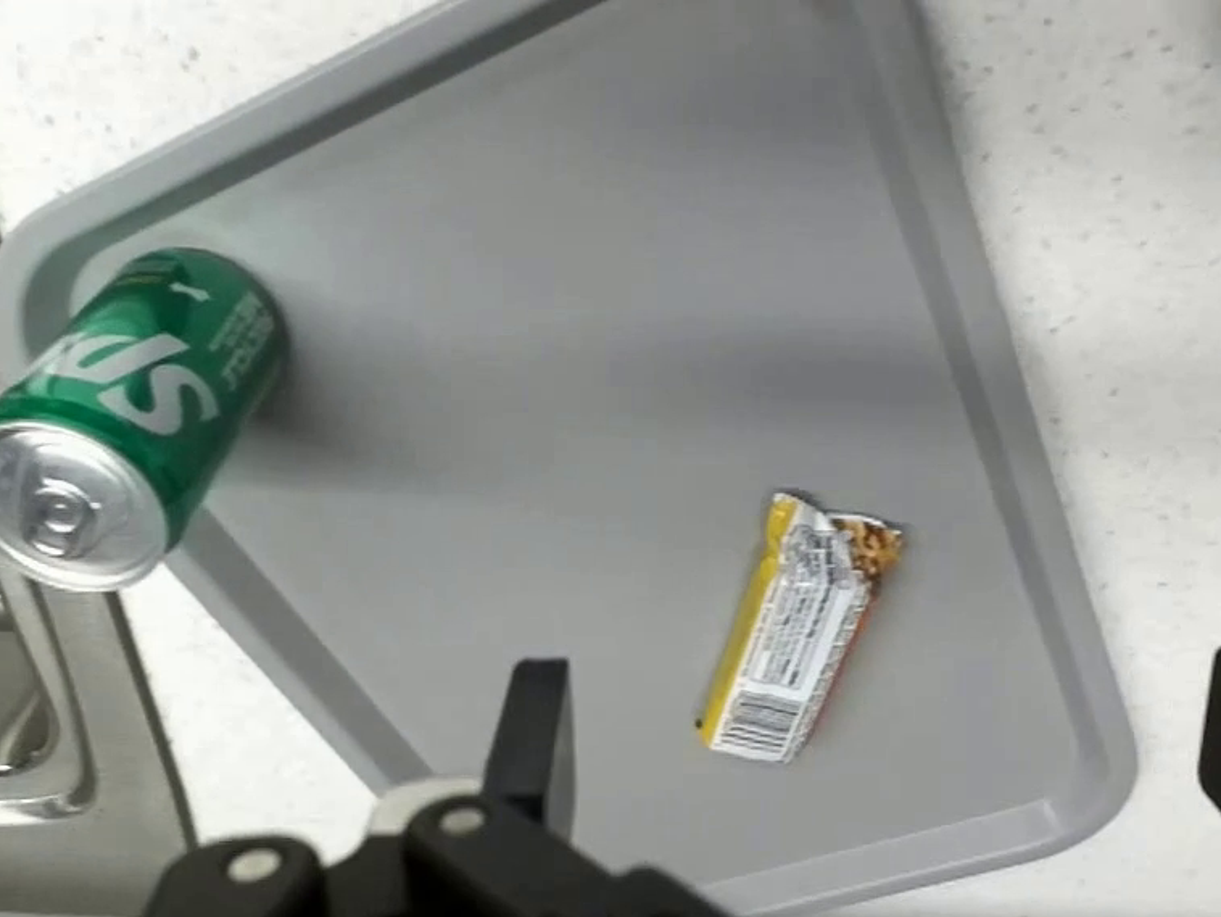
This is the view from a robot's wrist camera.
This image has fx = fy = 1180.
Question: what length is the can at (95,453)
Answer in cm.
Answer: About 11.2 centimetres.

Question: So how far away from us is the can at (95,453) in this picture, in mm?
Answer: It's 295 millimetres away.

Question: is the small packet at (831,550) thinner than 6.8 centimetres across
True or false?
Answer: true

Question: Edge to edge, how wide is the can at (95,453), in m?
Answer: That'd be about 0.054 metres.

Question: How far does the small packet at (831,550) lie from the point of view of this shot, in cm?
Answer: 41.7 centimetres, roughly.

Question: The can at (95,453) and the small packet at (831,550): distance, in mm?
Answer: roughly 237 millimetres

